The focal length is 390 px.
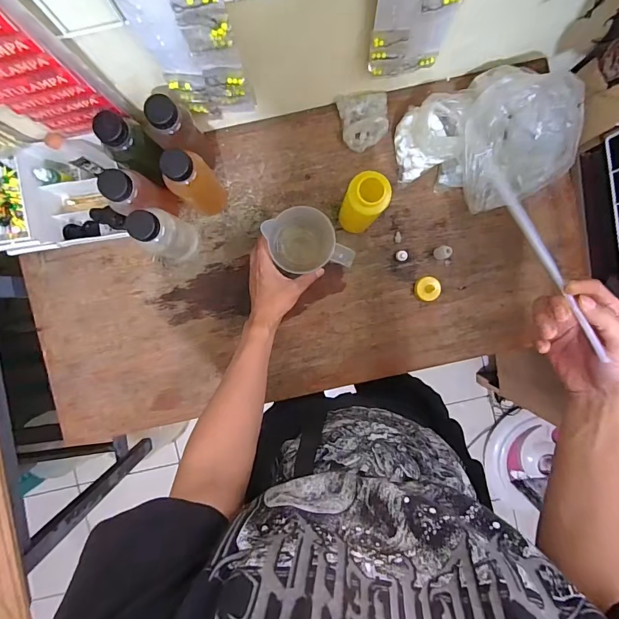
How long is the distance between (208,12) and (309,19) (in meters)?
0.23

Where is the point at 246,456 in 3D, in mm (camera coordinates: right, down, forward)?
(-77, 182, 482)

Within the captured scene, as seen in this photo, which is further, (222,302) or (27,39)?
(222,302)

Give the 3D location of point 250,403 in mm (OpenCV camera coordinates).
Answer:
(-78, 125, 515)

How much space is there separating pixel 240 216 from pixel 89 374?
0.40 meters

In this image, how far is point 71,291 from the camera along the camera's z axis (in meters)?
0.71

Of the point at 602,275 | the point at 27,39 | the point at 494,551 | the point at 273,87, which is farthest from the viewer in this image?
the point at 602,275

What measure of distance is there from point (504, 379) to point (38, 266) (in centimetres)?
126.7

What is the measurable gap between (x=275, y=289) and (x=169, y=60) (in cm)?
31.6

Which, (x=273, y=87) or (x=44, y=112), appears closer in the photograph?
(x=44, y=112)

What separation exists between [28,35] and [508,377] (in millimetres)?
1324

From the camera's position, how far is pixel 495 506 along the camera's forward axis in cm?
137.5

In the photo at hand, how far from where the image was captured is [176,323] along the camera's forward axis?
2.298 ft

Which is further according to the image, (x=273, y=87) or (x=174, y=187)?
(x=273, y=87)

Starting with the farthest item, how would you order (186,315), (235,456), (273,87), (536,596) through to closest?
(186,315), (273,87), (235,456), (536,596)

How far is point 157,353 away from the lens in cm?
70.7

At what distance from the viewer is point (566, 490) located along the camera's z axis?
1.309ft

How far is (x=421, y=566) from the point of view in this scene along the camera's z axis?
0.28 metres

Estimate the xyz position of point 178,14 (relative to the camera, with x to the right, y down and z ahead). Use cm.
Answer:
(-12.3, -27.7, 36.5)

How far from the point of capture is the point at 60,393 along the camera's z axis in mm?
703

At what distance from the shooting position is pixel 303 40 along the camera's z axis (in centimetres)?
55.6

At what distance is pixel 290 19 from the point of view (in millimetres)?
525

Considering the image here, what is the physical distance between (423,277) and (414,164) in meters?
0.20
